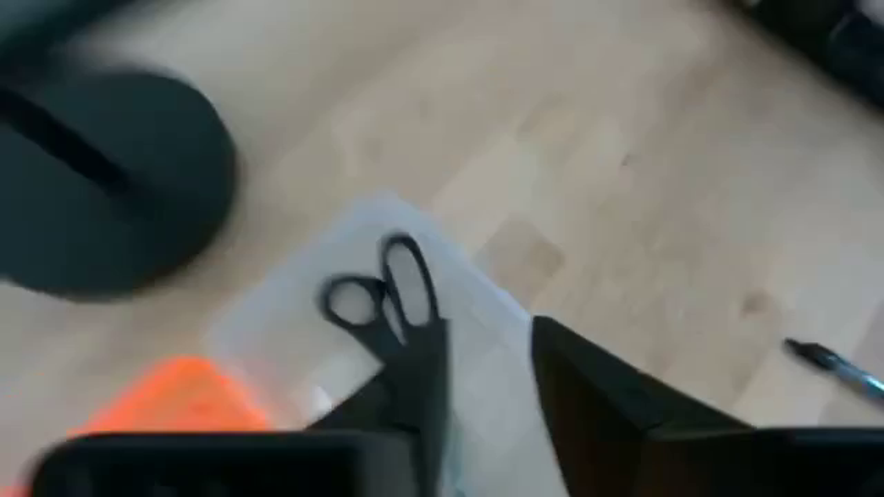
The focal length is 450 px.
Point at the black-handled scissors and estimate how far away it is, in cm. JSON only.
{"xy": [373, 332], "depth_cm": 27.8}
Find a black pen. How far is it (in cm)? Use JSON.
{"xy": [815, 354], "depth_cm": 30.5}
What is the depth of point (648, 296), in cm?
31.4
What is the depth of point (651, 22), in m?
0.410
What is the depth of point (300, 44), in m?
0.368
